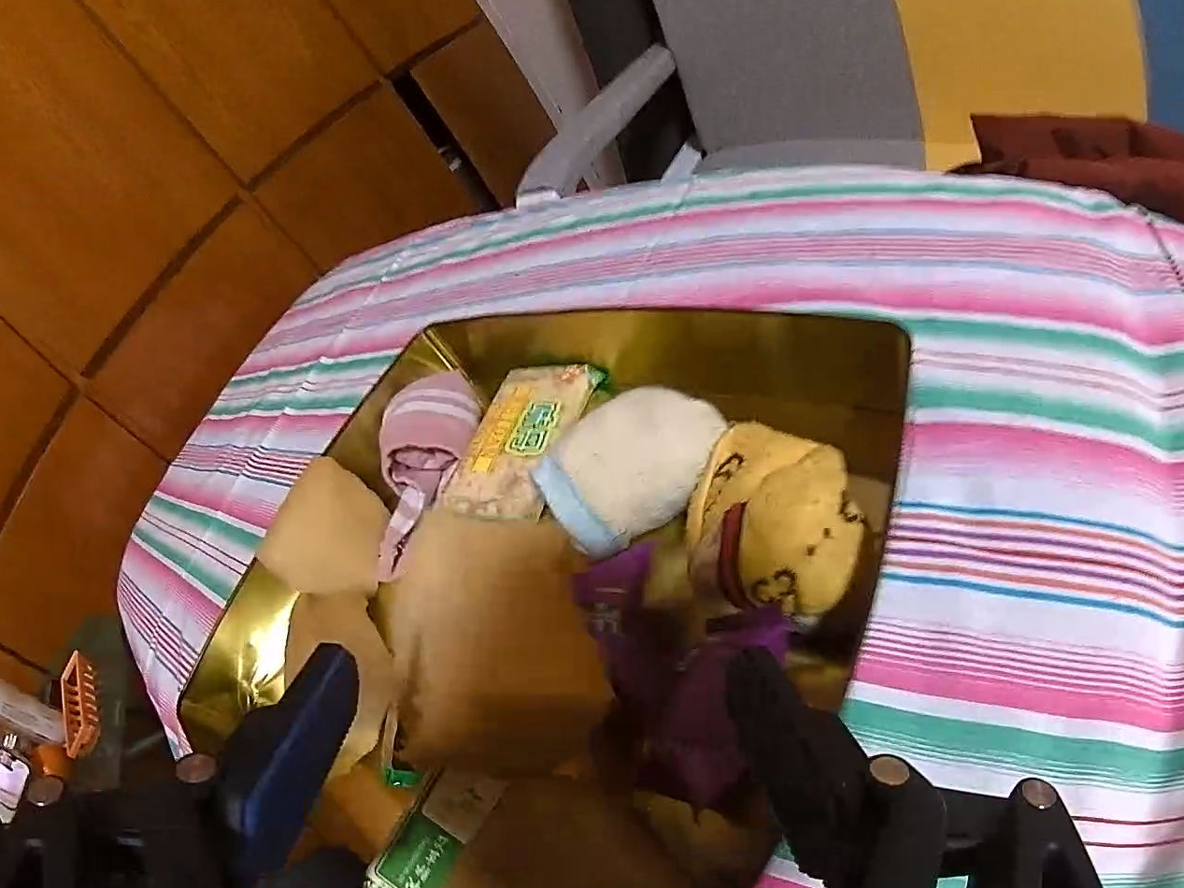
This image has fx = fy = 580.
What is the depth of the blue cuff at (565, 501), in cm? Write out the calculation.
Actual span ≈ 4.7 cm
Endpoints: (534, 468), (614, 553)
Span in the image = √((614 - 534)² + (553 - 468)²) = 117 px
Distance from the camera = focal length · actual span / span in the image = 580 · 4.7 / 117 = 23.3 cm
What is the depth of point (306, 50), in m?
0.721
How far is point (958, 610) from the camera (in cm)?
15.3
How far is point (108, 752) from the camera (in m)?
0.372
